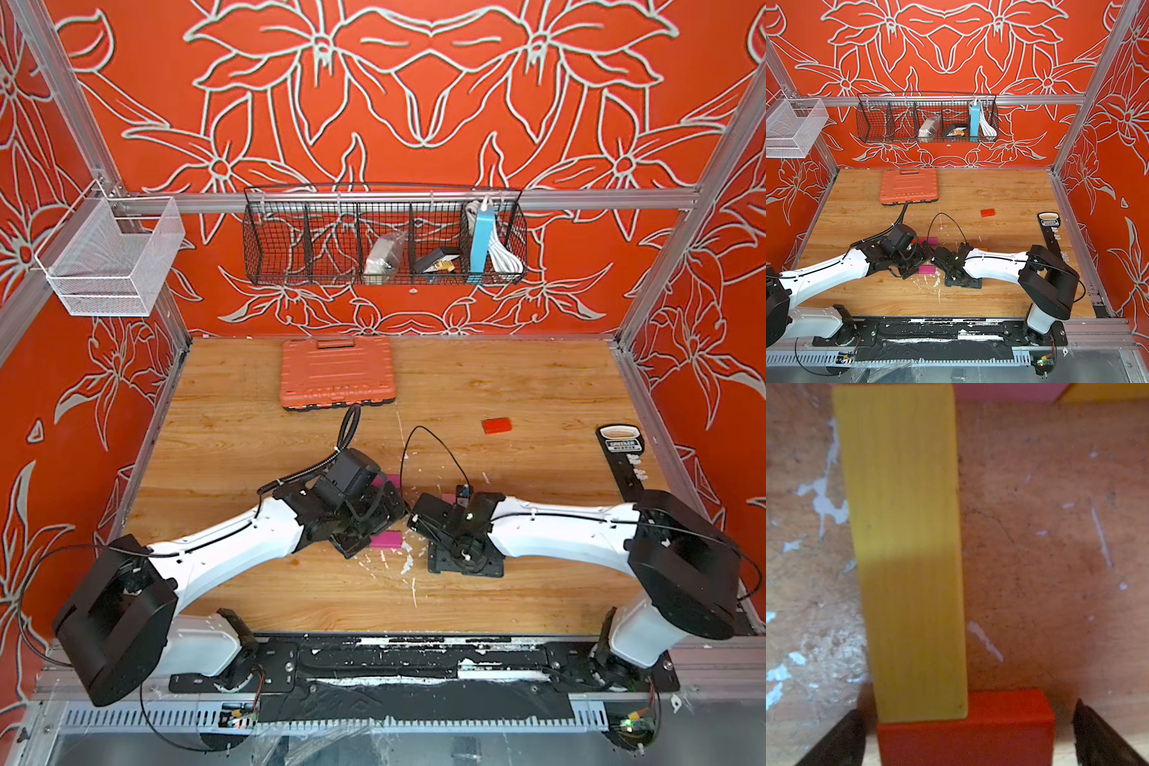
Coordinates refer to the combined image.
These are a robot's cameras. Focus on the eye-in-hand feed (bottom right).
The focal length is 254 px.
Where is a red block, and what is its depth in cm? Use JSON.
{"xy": [964, 744], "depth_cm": 8.5}
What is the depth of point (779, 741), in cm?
10.1
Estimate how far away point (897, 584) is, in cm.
7.4
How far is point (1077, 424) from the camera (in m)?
0.079
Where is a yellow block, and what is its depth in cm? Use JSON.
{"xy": [905, 552], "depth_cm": 7.2}
